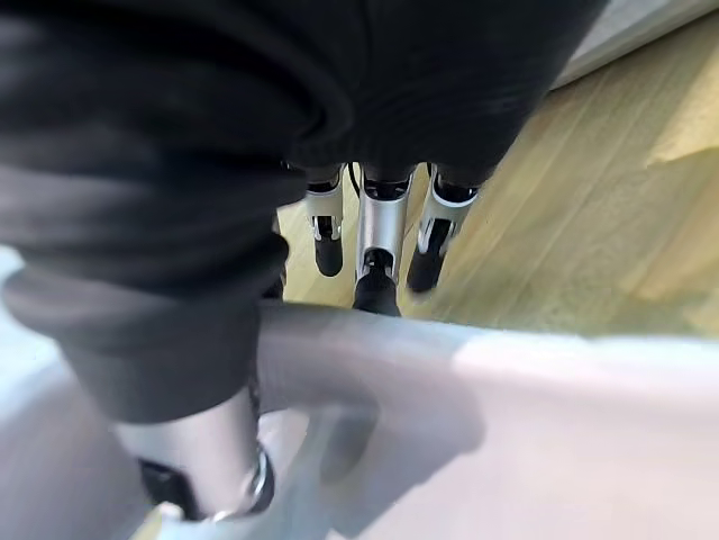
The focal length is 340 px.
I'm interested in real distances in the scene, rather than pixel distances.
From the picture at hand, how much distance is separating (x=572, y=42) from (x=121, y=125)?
5.9cm

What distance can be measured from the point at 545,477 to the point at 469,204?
0.292 feet

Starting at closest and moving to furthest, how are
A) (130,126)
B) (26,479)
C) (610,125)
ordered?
(130,126)
(26,479)
(610,125)

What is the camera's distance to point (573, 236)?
106mm

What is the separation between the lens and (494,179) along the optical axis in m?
0.15

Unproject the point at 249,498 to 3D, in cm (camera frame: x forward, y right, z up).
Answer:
(7.6, -2.3, -4.8)

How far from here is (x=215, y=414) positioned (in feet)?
0.21

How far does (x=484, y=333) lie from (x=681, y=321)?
45mm

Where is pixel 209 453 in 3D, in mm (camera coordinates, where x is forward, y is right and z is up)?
(65, -27, -33)

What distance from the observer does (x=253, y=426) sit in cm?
7.3

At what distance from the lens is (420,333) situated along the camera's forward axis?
10.1 centimetres

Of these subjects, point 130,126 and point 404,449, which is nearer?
point 130,126

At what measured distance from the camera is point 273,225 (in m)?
0.06

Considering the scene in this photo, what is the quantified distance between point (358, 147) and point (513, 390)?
0.273 ft

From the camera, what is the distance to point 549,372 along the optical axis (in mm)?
101

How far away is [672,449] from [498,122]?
0.10m

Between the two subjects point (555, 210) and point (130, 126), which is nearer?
point (130, 126)

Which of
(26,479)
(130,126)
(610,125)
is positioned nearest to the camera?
(130,126)

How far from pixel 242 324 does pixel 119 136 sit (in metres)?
0.04

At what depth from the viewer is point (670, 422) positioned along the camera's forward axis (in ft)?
0.29

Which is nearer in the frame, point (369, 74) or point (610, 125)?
point (369, 74)

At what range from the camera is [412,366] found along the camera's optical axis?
10.1 cm

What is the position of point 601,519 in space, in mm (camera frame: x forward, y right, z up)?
(93, 69, -66)
